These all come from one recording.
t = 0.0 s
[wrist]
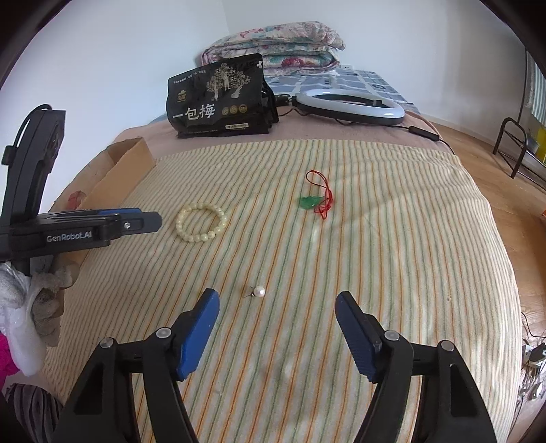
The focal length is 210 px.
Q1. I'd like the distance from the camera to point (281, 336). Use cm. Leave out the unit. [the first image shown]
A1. 14.0

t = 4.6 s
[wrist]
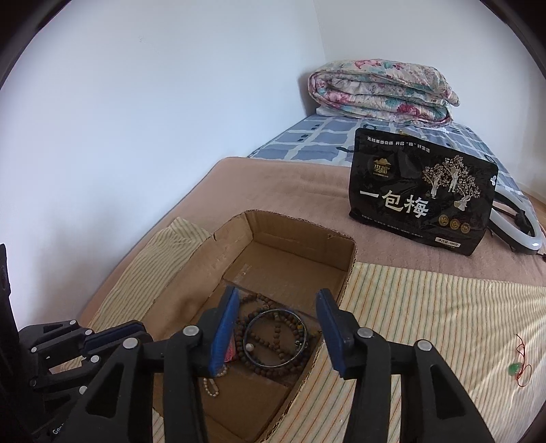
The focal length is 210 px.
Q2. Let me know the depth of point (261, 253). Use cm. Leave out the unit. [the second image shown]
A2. 30.4

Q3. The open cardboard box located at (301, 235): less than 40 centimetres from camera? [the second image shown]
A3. Yes.

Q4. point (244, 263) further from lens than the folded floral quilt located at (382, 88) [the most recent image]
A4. No.

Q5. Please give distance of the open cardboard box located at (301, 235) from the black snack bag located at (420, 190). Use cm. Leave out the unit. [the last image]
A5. 18.9

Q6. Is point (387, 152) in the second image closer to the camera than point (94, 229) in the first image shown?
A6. No.

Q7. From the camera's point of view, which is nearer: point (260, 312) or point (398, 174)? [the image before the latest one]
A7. point (260, 312)

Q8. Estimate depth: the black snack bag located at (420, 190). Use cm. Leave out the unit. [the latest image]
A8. 24.5

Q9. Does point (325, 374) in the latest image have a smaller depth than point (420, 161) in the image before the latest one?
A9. Yes.

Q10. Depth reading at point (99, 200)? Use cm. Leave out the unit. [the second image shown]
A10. 30.6

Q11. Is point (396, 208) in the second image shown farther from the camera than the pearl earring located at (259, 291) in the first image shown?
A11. Yes.

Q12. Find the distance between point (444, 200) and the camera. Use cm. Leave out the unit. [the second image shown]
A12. 22.4

